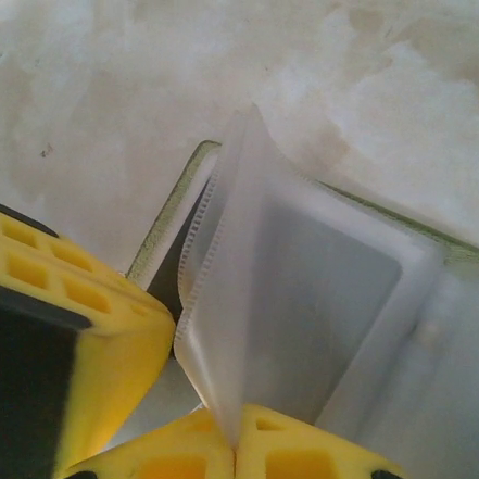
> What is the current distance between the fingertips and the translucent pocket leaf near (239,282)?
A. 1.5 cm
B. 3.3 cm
B
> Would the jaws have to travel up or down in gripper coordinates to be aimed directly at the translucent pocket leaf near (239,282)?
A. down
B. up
B
